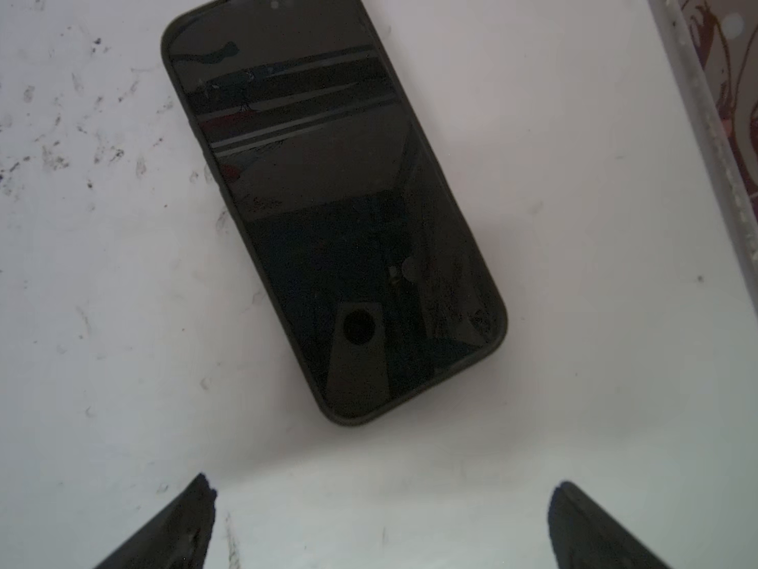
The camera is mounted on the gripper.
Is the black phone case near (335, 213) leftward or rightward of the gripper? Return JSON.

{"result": "left"}

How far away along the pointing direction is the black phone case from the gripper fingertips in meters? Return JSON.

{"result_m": 0.063}

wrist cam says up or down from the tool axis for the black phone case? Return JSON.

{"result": "up"}

